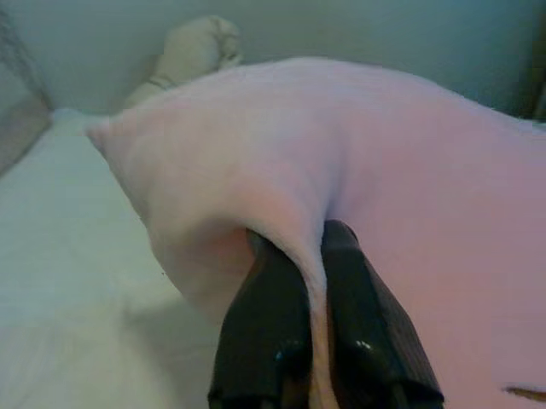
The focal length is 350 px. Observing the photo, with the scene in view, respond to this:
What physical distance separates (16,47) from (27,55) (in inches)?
1.92

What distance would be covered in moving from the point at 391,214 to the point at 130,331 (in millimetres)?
329

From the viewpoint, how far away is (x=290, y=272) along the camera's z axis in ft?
0.22

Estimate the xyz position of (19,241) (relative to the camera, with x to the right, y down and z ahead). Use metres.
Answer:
(-0.372, 0.053, 0.504)

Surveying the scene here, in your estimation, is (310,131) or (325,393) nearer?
(325,393)

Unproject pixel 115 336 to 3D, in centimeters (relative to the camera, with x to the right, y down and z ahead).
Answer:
(-16.1, 13.4, 35.1)

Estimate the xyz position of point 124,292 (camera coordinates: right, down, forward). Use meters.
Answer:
(-0.177, 0.104, 0.410)

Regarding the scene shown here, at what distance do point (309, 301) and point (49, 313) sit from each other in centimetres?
41.8

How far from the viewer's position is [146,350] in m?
0.34

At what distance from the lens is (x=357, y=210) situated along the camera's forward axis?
0.12 metres

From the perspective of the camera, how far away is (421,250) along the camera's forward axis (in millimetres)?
109

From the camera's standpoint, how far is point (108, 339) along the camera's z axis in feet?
1.14

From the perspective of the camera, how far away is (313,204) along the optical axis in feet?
0.27

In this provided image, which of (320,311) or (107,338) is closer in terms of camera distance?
(320,311)

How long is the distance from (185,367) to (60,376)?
11.0cm

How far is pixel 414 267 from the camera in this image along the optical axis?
101 millimetres

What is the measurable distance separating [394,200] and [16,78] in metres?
1.11

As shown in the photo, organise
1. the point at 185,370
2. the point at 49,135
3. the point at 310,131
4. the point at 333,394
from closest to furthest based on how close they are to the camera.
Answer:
the point at 333,394, the point at 310,131, the point at 185,370, the point at 49,135

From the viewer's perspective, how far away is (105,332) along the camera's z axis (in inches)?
14.00

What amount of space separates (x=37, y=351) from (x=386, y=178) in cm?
37.1

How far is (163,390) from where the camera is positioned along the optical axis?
11.82 inches

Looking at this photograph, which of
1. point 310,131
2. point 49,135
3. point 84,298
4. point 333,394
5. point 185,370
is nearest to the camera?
point 333,394

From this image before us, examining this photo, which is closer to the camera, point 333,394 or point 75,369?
point 333,394
